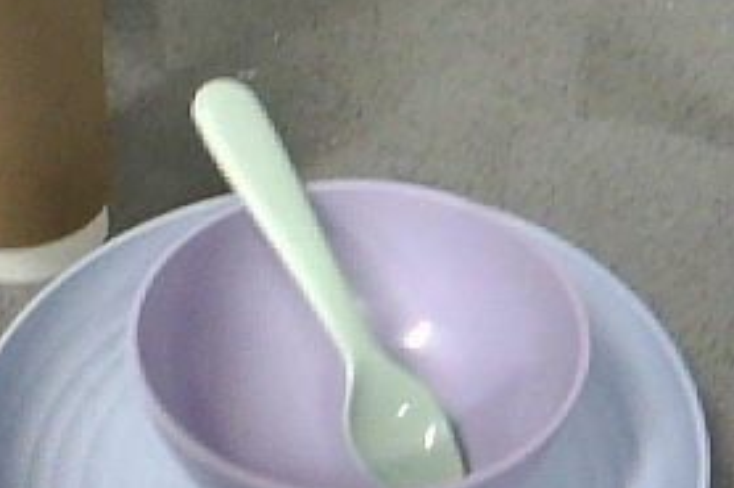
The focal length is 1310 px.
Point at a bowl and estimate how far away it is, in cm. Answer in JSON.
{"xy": [468, 299], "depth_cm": 43.3}
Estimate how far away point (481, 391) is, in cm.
43.2
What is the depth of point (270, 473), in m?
0.402
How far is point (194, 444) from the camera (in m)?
0.335
